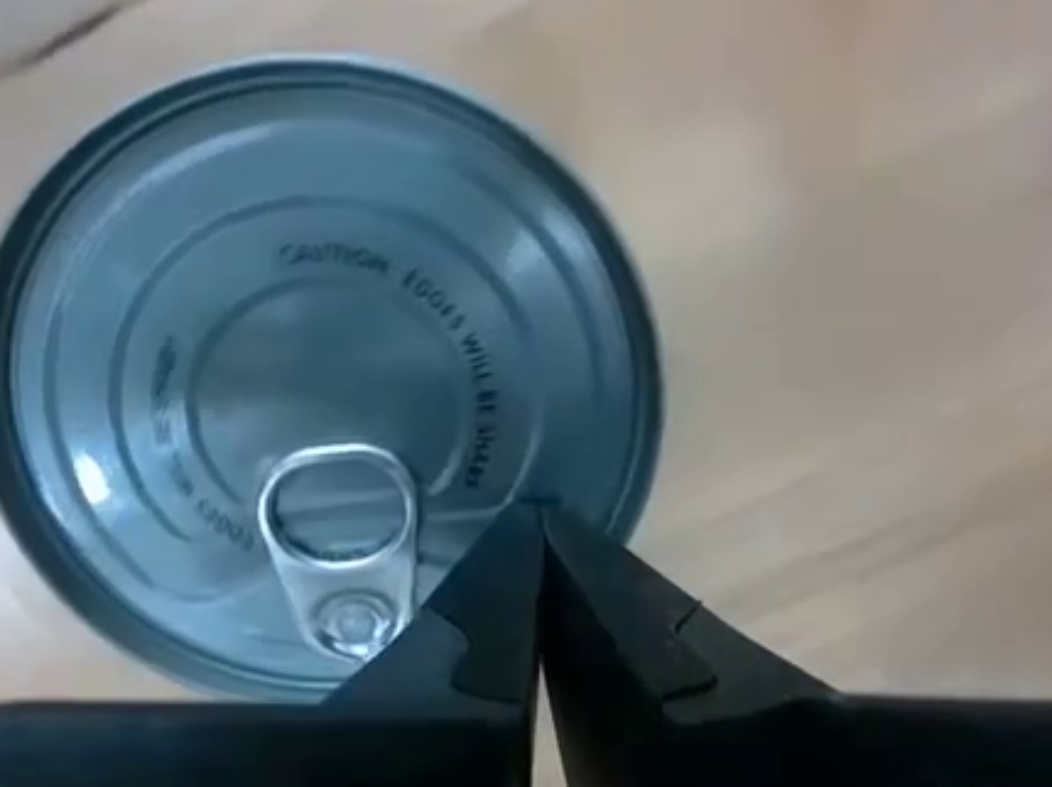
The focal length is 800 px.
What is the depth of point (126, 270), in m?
0.113
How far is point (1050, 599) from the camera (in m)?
0.148
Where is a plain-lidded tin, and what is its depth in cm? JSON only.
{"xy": [310, 266], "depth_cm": 11.3}
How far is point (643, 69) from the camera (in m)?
0.118
